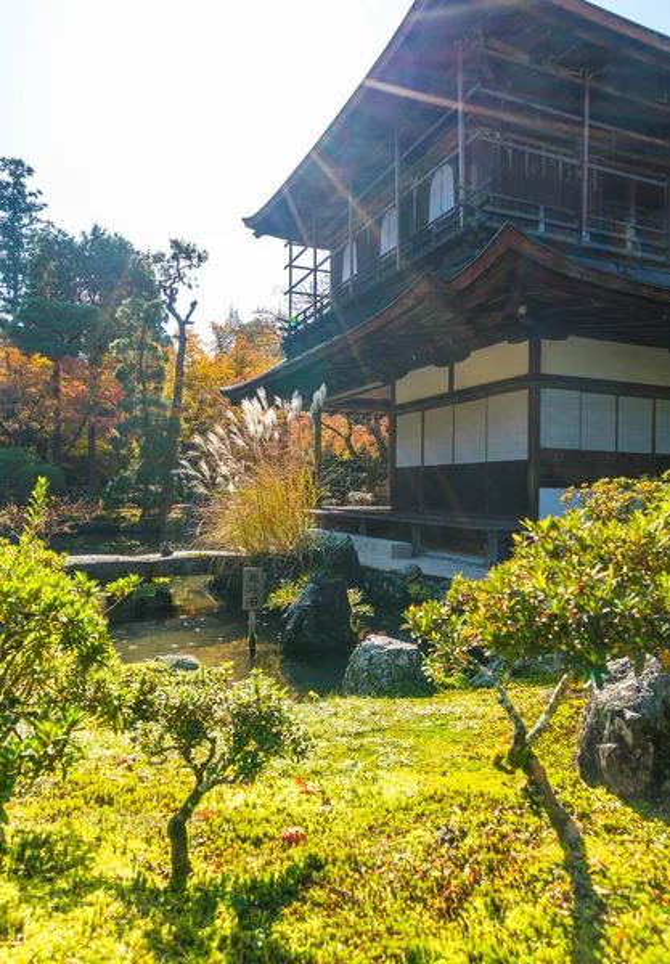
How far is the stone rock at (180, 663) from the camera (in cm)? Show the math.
Opposite edges: (155, 659), (199, 664)
Actual size ≈ 27.9 cm
Apparent size = √((199 - 155)² + (664 - 659)²) = 44 px
Focal length ≈ 580 px
Depth = focal length · actual size / apparent size = 580 · 27.9 / 44 = 367.8 cm
